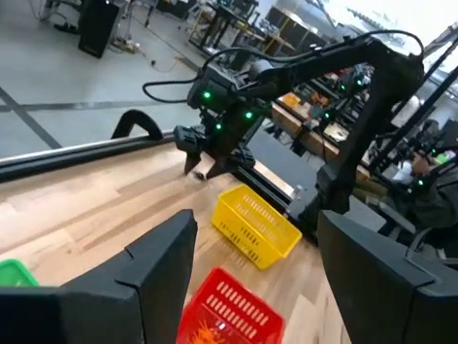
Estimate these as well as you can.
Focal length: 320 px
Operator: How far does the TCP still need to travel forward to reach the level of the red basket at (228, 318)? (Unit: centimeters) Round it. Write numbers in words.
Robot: Twenty-two centimetres
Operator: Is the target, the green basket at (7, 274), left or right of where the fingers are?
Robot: Left
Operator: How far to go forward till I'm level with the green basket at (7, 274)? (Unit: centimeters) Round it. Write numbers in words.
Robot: Twelve centimetres
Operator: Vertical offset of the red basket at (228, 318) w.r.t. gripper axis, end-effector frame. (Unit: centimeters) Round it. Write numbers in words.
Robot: Twenty-six centimetres down
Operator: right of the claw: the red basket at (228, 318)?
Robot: No
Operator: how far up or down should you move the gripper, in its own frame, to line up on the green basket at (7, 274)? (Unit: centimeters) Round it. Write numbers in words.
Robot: Twelve centimetres down
